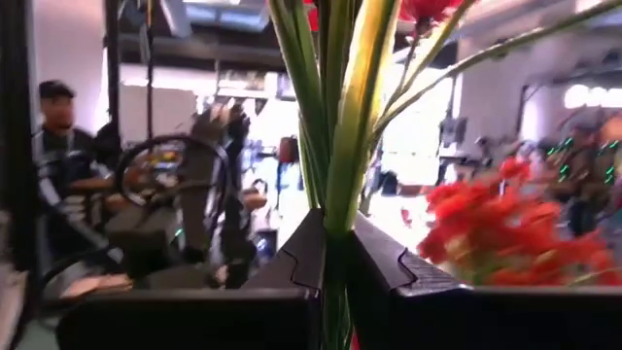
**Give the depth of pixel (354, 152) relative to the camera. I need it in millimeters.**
Approx. 89 mm.

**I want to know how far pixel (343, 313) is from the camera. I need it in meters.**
Approx. 0.095 m.

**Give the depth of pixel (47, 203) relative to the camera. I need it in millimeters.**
Approx. 544 mm.

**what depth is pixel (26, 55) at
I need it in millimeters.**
Approx. 505 mm.

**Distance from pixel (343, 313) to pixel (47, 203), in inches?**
Approx. 25.5 in.

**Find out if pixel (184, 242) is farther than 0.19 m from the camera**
Yes.

